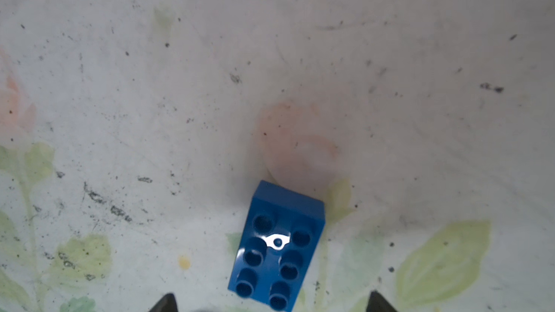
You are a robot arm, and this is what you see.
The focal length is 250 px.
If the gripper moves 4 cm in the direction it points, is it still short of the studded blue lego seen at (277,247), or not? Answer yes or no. no
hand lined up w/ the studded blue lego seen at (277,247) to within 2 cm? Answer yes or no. yes
